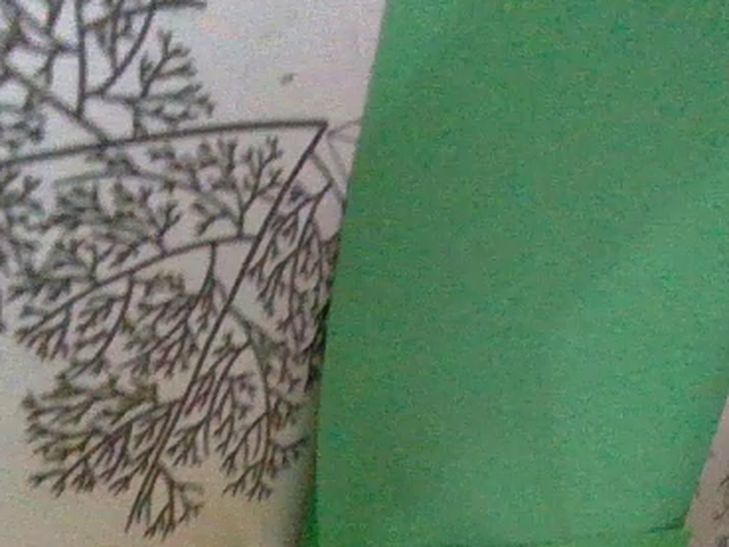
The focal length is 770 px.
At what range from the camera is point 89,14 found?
2.71 inches

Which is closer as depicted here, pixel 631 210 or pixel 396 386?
pixel 396 386

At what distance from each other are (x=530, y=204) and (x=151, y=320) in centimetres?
5.5

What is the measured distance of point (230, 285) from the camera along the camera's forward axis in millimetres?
82

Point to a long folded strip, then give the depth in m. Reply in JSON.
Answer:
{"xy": [556, 255], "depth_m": 0.112}

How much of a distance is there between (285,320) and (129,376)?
18 millimetres

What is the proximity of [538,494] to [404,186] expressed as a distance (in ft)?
0.194

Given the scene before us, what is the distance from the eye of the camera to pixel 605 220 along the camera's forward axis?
0.118 meters

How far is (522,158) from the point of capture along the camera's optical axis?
0.105 metres

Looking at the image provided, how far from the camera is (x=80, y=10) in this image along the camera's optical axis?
0.068 meters

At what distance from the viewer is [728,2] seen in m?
0.126

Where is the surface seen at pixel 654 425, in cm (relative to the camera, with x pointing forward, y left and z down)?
(13.9, -5.4, 2.8)

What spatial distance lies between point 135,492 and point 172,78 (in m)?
0.042

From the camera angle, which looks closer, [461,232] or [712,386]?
[461,232]

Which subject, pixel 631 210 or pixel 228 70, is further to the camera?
pixel 631 210

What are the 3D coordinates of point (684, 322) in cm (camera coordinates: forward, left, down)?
(13.7, -5.8, 0.9)

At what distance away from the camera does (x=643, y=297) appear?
12.8 centimetres

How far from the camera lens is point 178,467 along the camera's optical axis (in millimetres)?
82
